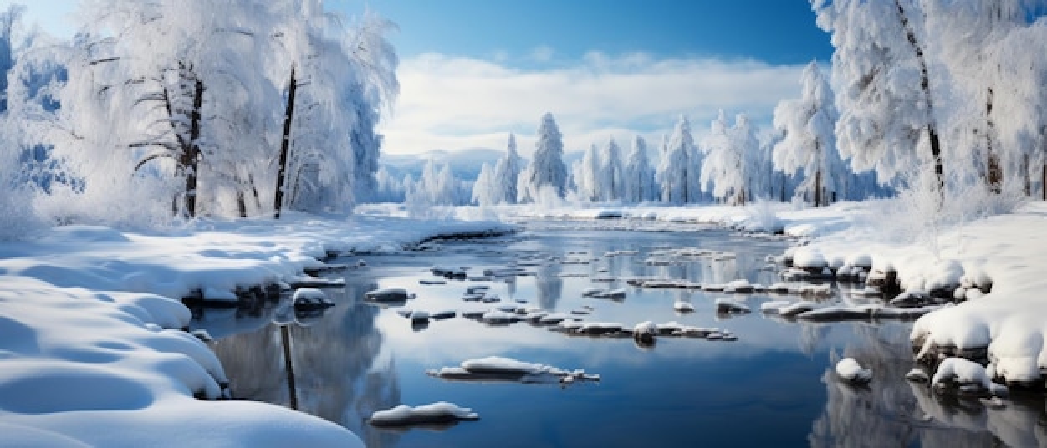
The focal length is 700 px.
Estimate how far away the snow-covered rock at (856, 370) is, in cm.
733.2
